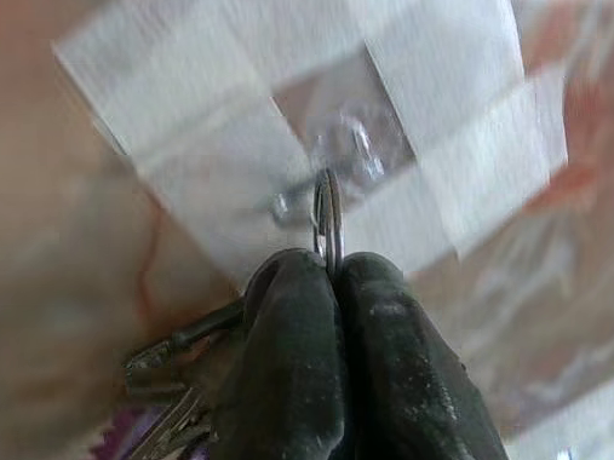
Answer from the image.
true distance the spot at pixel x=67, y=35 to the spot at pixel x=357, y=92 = 58 mm
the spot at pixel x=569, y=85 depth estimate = 127 mm
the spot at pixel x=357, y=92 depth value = 108 mm
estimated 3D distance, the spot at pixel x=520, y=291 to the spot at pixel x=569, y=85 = 69 mm
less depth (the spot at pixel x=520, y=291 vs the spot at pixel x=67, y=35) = The spot at pixel x=67, y=35
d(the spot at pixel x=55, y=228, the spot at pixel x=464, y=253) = 109 mm
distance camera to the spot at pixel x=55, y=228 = 101 mm
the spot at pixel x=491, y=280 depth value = 158 mm
